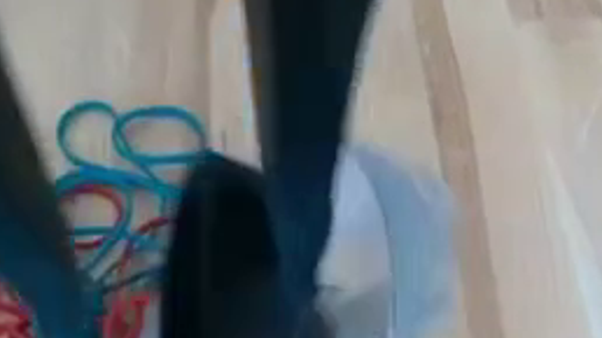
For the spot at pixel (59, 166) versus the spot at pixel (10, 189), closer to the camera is the spot at pixel (10, 189).
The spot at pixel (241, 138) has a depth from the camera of 12.4 in.
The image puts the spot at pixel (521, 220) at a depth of 11.7 in.
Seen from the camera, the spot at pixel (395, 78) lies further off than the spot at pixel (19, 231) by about 9.3 in.
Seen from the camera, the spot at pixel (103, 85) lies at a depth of 13.0 in.
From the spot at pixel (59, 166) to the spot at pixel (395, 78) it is 5.8 in.
